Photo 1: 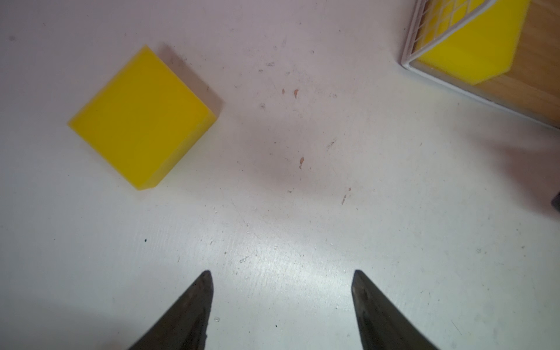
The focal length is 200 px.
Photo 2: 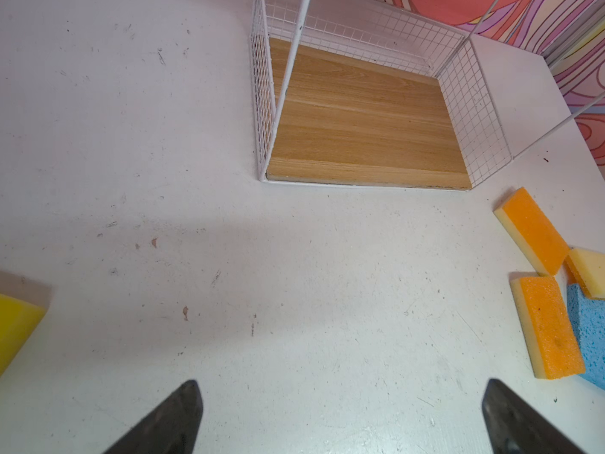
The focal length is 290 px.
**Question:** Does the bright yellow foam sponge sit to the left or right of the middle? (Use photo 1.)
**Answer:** left

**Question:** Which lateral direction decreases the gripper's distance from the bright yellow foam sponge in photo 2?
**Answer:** right

